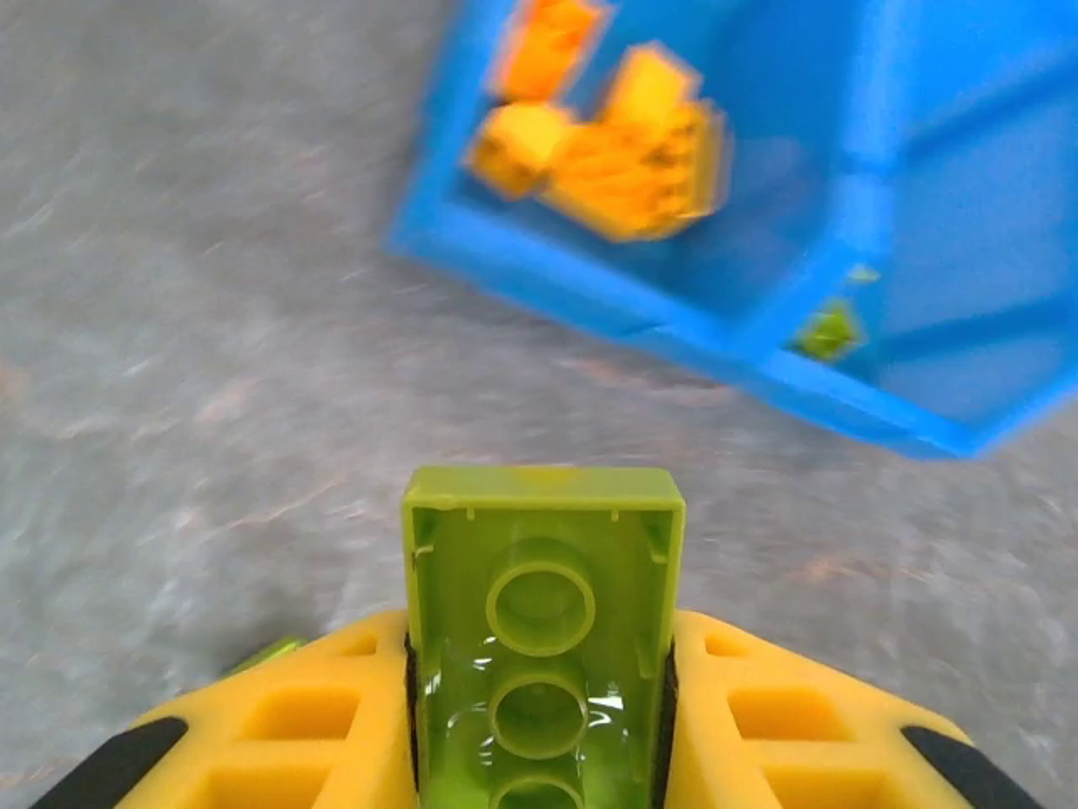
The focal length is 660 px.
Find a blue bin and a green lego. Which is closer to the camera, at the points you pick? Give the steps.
Blue bin: at (922, 125), depth ≈ 41.3 cm
Green lego: at (544, 565), depth ≈ 7.4 cm
Comparison: 7.4 < 41.3
Answer: green lego
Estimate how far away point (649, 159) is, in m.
0.317
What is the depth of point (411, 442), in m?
0.279
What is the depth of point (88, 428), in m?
0.234
